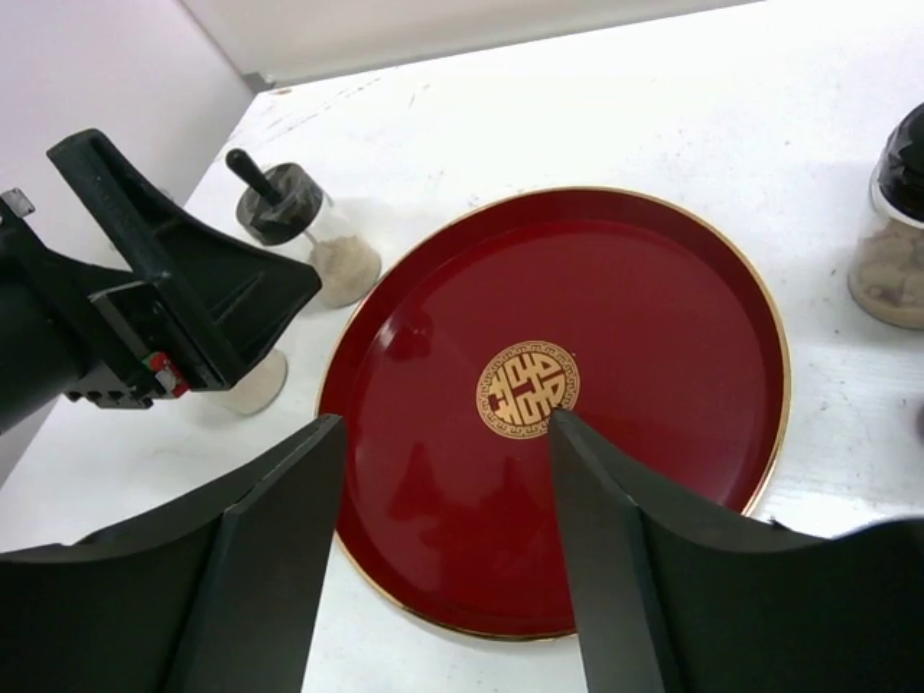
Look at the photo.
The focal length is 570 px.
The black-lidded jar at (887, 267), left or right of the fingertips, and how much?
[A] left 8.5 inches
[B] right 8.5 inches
B
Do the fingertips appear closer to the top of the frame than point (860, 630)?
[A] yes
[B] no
A
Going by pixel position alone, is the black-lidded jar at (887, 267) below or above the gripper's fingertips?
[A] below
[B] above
B
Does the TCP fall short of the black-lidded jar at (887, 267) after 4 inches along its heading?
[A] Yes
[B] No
A
